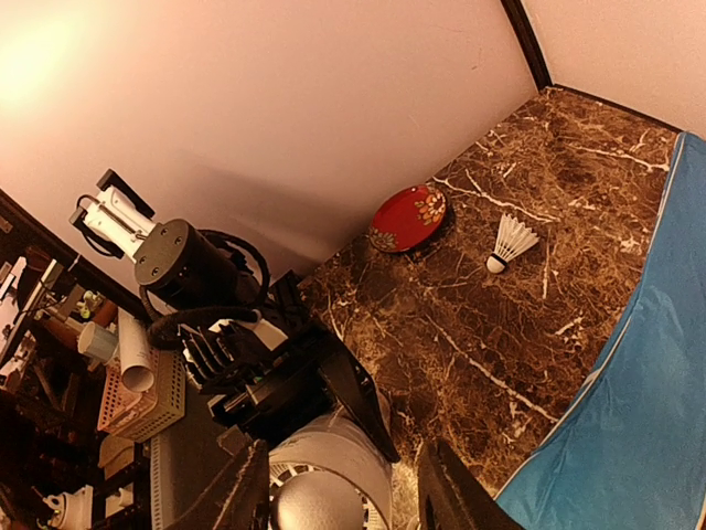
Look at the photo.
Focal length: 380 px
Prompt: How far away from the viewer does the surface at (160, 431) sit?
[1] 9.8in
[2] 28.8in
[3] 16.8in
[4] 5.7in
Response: 2

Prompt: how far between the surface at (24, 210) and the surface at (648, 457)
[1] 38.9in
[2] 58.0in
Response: 1

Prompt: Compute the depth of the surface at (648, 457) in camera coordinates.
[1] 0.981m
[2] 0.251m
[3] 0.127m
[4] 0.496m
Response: 2

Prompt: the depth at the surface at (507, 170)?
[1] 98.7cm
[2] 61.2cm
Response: 2

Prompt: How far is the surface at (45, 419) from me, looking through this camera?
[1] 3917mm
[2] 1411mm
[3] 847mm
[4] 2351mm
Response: 4

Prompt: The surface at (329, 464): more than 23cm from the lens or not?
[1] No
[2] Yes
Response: 1

